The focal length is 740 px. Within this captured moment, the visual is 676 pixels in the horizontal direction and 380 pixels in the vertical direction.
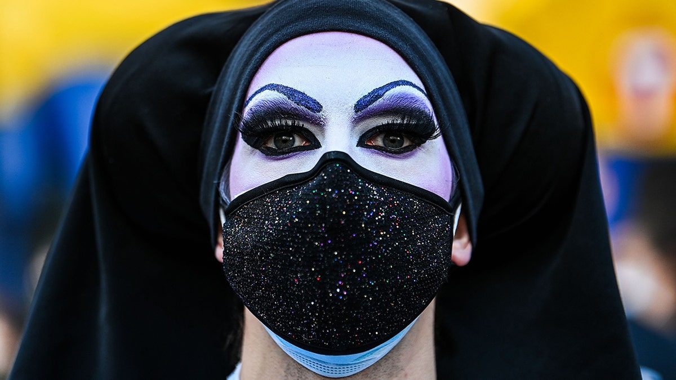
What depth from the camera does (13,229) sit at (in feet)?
16.9

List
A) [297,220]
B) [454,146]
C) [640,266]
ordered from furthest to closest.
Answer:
1. [640,266]
2. [454,146]
3. [297,220]

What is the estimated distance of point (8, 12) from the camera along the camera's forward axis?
518cm

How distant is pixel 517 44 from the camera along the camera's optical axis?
2.73 metres

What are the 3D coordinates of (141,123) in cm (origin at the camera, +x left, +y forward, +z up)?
(70, 264, 24)

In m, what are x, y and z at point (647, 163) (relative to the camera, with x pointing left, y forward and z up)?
(-2.40, 5.73, 0.21)

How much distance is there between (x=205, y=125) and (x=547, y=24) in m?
3.61

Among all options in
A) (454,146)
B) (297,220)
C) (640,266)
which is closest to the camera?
(297,220)

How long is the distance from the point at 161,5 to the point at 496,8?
2394 millimetres

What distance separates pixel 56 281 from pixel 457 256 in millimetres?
1411

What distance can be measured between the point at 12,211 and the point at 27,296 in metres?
0.61

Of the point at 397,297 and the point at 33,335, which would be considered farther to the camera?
the point at 33,335

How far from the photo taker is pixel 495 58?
2676 millimetres

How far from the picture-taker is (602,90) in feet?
18.5

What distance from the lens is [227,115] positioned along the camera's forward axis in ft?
8.16

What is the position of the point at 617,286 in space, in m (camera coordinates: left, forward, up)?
(-0.97, 2.58, -0.34)

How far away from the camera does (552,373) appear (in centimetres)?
260

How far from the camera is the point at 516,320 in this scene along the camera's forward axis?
8.90 feet

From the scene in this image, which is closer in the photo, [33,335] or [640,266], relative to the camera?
[33,335]

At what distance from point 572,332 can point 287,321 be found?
1.10 metres

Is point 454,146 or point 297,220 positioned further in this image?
point 454,146

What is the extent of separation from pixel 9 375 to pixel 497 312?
1746 mm

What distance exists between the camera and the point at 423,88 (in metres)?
2.40
